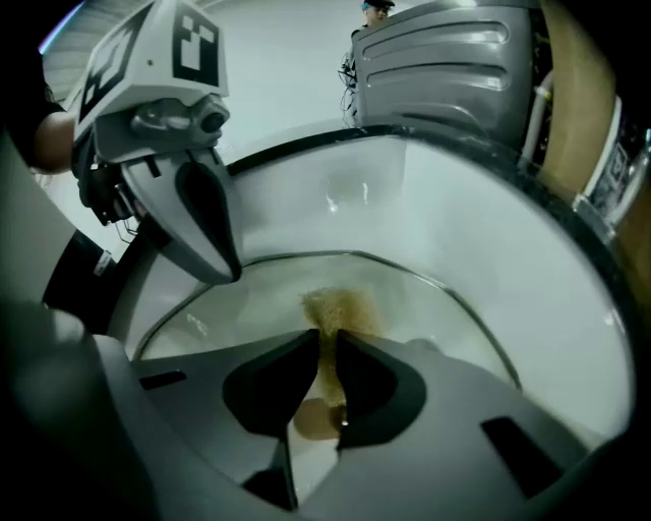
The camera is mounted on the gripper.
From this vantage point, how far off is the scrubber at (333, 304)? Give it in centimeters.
12.0 centimeters
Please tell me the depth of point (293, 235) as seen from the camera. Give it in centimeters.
18.0 centimeters
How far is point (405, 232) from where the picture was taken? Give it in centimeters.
19.1 centimeters
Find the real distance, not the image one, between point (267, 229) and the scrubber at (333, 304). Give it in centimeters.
11.9 centimeters
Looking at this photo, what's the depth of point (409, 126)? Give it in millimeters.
136 millimeters
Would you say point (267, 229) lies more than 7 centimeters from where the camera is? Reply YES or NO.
YES
